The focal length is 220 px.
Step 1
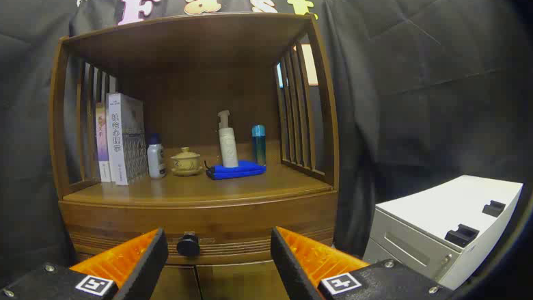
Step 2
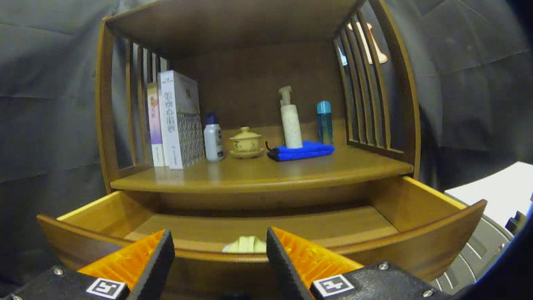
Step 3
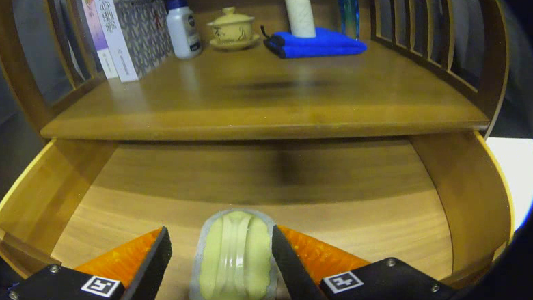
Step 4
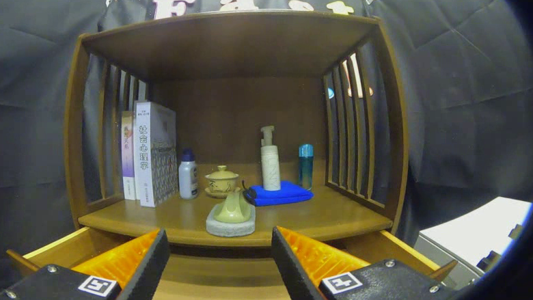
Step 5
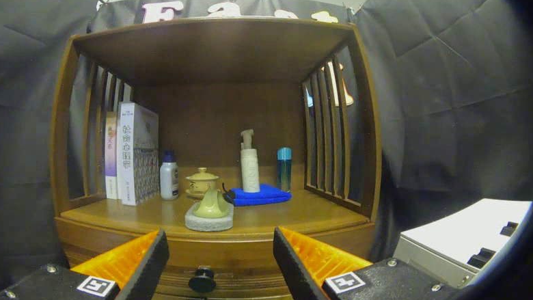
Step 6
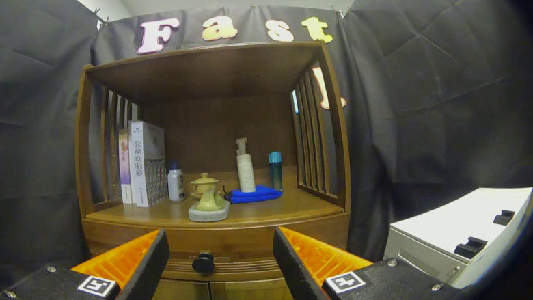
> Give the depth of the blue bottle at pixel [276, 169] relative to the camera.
0.602 meters
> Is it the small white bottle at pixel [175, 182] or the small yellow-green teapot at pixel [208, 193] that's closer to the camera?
the small yellow-green teapot
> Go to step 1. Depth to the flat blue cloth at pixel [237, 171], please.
0.501 meters
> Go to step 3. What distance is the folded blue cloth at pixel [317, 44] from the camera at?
0.258 meters
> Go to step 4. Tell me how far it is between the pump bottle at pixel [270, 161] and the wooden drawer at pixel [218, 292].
0.335 meters
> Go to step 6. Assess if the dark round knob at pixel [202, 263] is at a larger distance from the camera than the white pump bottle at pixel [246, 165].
no
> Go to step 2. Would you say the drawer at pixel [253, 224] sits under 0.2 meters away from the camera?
no
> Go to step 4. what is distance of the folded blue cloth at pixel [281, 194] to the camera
0.448 meters
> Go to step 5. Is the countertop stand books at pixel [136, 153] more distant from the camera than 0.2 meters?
yes
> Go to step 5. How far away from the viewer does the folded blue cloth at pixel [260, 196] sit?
0.453 meters
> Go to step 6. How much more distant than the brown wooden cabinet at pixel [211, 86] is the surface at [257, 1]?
0.945 meters
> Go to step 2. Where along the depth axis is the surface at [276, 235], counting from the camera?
0.140 meters
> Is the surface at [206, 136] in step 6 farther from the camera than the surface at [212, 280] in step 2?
yes
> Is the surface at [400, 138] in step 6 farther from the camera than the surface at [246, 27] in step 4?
yes
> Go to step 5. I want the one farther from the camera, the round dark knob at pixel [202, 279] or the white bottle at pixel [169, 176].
the white bottle
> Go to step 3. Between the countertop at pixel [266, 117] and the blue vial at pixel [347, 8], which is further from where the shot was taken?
the blue vial
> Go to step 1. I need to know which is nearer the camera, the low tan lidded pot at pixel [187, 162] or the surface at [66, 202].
the surface at [66, 202]
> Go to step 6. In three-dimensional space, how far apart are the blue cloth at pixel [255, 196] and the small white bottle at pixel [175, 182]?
0.200 meters
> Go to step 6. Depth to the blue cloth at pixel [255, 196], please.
0.525 meters
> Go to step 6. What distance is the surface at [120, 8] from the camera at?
1.288 meters
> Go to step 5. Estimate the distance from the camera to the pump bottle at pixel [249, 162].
0.524 meters
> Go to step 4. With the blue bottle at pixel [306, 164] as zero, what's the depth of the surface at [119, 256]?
-0.420 meters
